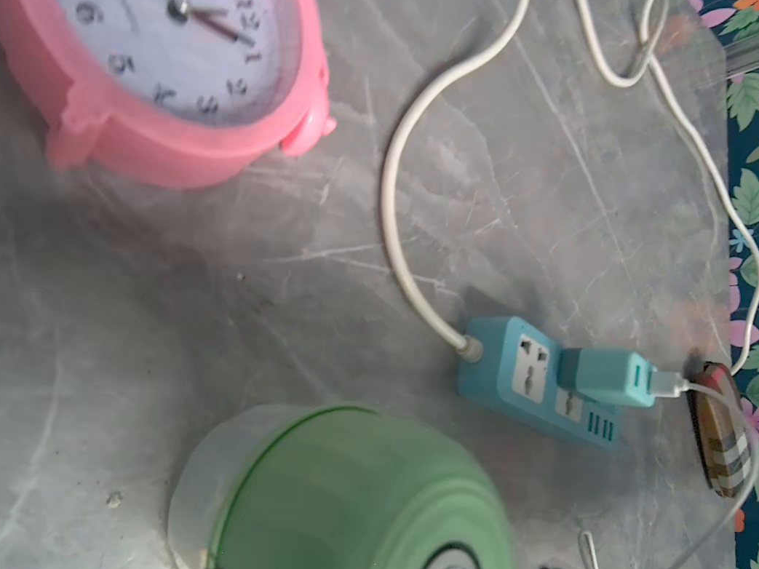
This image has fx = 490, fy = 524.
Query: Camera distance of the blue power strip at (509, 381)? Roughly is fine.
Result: About 29 cm
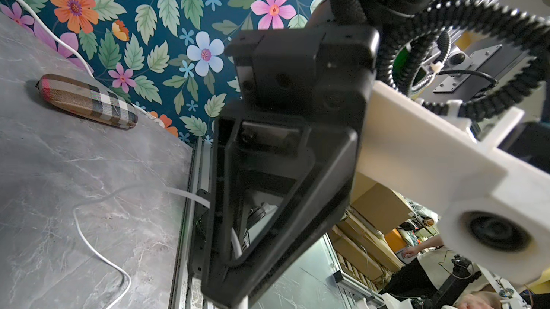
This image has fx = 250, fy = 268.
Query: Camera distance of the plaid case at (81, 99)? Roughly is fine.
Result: About 42 cm
